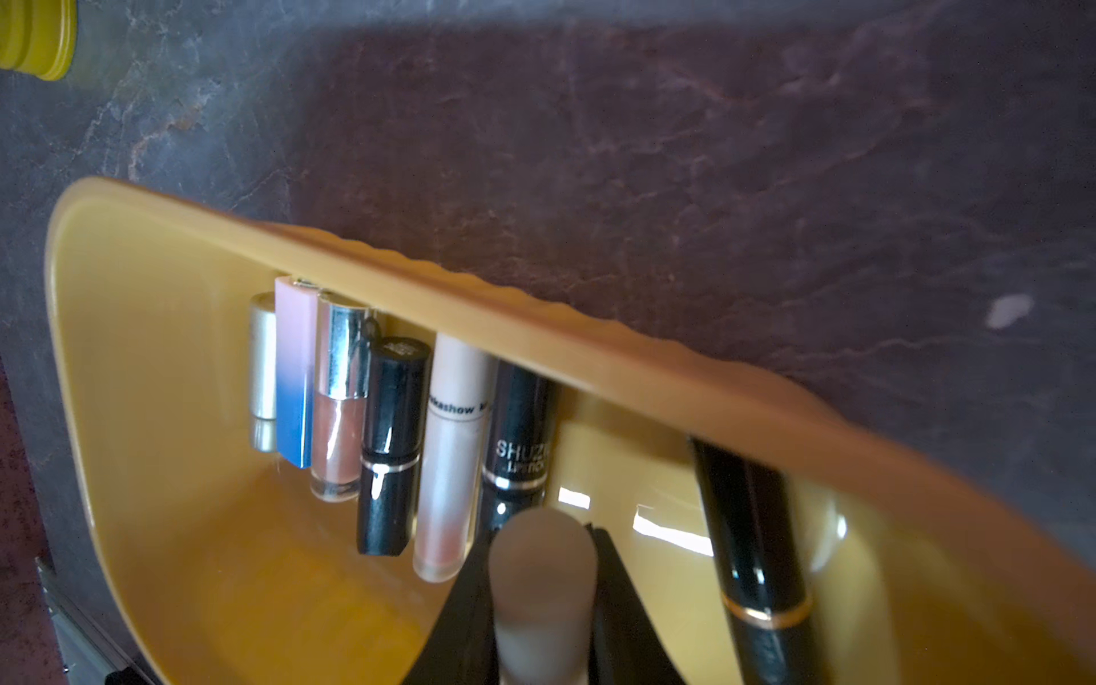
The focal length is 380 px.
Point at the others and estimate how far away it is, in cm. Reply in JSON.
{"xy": [391, 446], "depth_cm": 13.2}
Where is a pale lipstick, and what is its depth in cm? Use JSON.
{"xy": [540, 592], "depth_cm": 6.8}
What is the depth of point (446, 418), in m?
0.12
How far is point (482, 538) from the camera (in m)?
0.09
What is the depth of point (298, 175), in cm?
15.6
